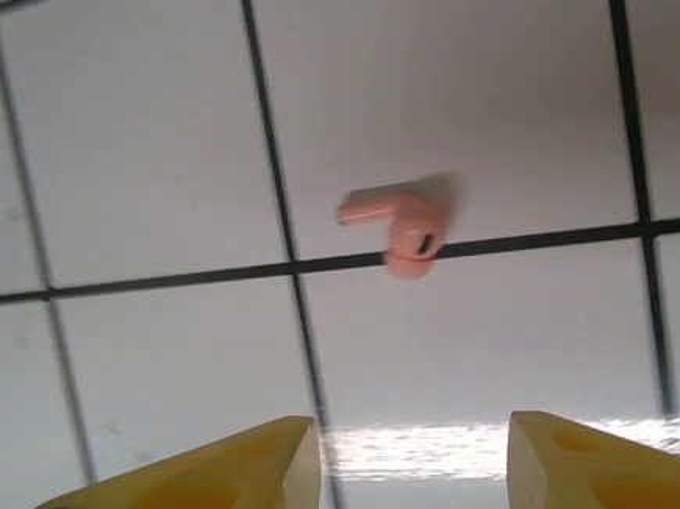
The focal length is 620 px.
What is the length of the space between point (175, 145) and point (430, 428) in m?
0.116

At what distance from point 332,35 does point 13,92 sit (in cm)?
12.1

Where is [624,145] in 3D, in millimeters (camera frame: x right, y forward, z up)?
(70, 145, 27)

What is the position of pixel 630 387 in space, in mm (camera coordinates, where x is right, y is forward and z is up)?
(75, 155, -35)

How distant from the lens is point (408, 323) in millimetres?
177

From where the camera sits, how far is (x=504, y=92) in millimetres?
154

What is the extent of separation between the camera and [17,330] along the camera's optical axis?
0.790 ft

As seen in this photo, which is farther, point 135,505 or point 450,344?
point 450,344

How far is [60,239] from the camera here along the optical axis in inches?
8.83

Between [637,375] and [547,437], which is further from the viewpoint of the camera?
[637,375]

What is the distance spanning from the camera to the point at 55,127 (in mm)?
216

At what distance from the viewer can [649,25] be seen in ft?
0.451

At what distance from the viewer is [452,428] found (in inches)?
7.01

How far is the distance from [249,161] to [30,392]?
0.131 meters

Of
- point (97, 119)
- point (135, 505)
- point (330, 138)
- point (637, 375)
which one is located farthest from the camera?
point (97, 119)

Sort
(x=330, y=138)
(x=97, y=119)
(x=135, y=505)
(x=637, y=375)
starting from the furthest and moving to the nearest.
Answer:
(x=97, y=119), (x=330, y=138), (x=637, y=375), (x=135, y=505)

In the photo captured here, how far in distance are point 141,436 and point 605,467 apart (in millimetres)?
189

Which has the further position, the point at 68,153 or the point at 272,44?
the point at 68,153

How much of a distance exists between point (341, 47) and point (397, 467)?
12.4cm

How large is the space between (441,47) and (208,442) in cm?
15.0

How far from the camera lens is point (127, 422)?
8.95 inches

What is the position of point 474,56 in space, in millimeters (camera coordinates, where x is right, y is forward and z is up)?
(35, 155, 51)

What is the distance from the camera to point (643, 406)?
155mm
